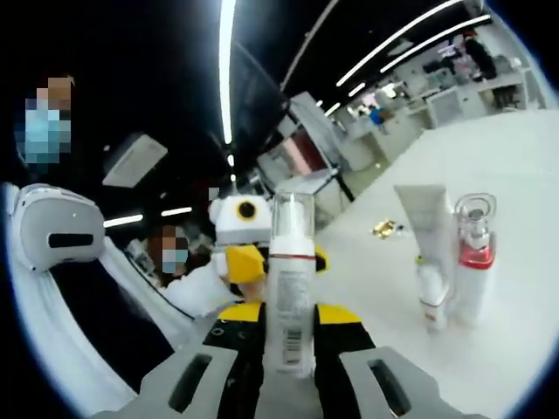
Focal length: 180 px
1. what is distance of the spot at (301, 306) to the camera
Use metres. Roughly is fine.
0.09 m
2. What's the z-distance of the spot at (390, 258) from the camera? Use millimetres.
331 mm
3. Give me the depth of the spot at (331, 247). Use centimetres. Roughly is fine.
53 cm
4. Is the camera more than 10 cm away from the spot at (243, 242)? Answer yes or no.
Yes
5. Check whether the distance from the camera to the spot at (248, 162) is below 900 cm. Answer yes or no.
Yes
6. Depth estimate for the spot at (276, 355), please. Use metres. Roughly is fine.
0.08 m
